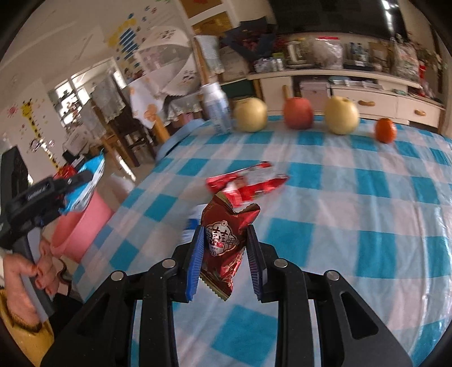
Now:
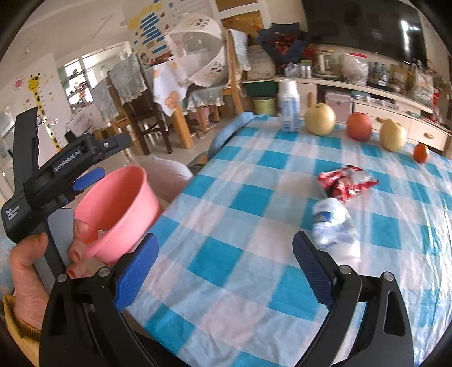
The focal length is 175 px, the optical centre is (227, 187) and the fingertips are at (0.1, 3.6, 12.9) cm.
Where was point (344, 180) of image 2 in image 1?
[237, 182]
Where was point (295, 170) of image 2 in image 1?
[205, 175]
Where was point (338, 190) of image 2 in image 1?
[227, 194]
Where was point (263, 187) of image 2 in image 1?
[171, 196]
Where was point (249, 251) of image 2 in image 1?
[142, 251]
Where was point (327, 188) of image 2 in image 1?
[213, 193]
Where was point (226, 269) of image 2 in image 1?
[126, 264]
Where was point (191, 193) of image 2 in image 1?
[125, 205]
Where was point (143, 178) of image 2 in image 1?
[94, 196]
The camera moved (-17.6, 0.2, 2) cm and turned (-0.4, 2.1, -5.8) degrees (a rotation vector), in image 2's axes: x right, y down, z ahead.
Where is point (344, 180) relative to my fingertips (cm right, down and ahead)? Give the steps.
Same point in image 1: (237, 182)
Lens distortion: too large to triangulate
Estimated depth ≈ 22.4 cm
Right of the camera ≈ 18.0 cm
Down from the camera ≈ -1.0 cm
From the fingertips = (right, down, depth) − fingertips = (18.0, -1.0, 22.4) − (0.1, 3.6, 12.9) = (17.9, -4.6, 9.5) cm
Would closing now pinch that exact spot? no
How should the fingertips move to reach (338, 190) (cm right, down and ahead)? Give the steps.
Same point in image 1: (227, 194)
Lens distortion: too large to triangulate
Estimated depth ≈ 21.7 cm
Right of the camera ≈ 16.2 cm
Down from the camera ≈ 0.5 cm
From the fingertips = (right, down, depth) − fingertips = (16.2, 0.5, 21.7) − (0.1, 3.6, 12.9) = (16.1, -3.1, 8.8) cm
Would closing now pinch that exact spot? no
